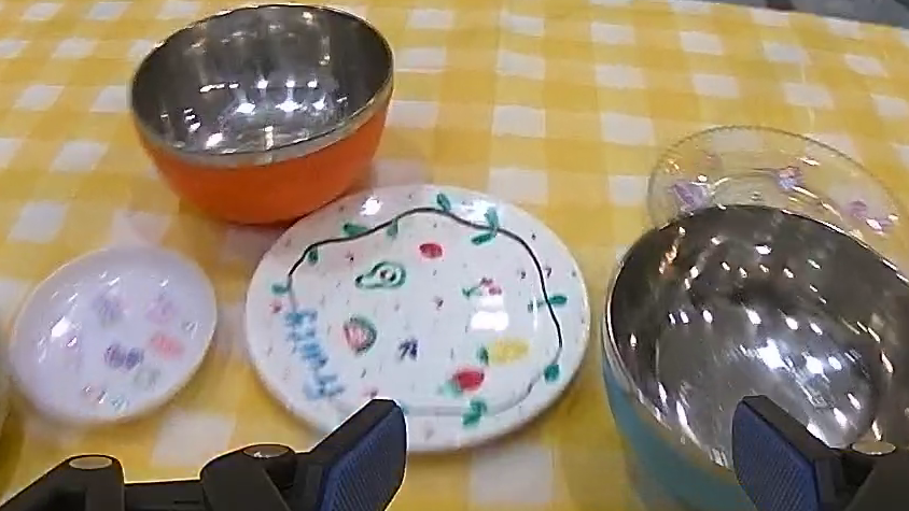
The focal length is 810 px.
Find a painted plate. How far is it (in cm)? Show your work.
Pixel: (420, 317)
Edge pixels: (252, 278), (585, 354)
Span in the image = √((585 − 252)² + (354 − 278)²) = 342 px
Physical span ≈ 14.7 cm
Depth = focal length × physical span / span in the image = 810 × 14.7 / 342 = 34.8 cm
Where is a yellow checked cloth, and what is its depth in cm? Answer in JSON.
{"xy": [673, 65], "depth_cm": 51.8}
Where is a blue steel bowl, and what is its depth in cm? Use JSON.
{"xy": [770, 355], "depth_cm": 29.5}
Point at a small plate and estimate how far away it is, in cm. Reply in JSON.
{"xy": [113, 334], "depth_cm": 30.5}
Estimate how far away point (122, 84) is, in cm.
43.9
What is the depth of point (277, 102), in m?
0.380
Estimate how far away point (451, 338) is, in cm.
33.0
